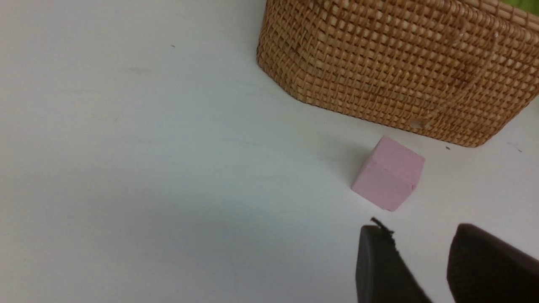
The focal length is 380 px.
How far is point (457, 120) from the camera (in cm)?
34.2
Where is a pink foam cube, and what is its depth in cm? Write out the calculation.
Location: (386, 182)
Endpoints: (373, 203), (405, 147)
Size in pixels = sqrt((405 - 373)**2 + (203 - 147)**2) = 64 px
Actual size ~ 4.6 cm
Depth = focal length * actual size / size in pixels = 380 * 4.6 / 64 = 27.3 cm
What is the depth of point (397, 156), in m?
0.263
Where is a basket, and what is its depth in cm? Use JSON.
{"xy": [418, 65], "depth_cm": 30.2}
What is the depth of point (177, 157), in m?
0.249
